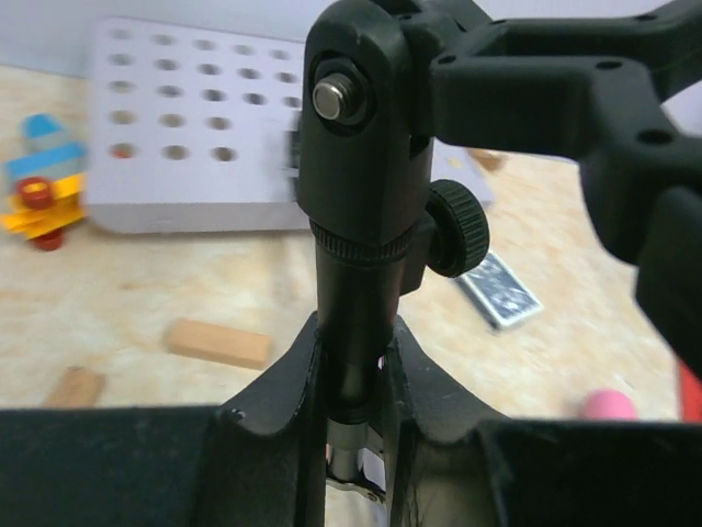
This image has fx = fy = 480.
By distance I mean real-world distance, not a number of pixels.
- How far is pixel (176, 123) from pixel (98, 362)? No need to be exact.
- 9 inches
- Distance of pixel (98, 362) from the lens? No need to be exact.
- 14 inches
- How much greater is the camera distance to pixel (67, 44) than to pixel (432, 248)? No need to be exact.
- 18 inches
- Compare the depth of pixel (476, 282) and pixel (398, 145). Which is farther?
- Pixel (476, 282)
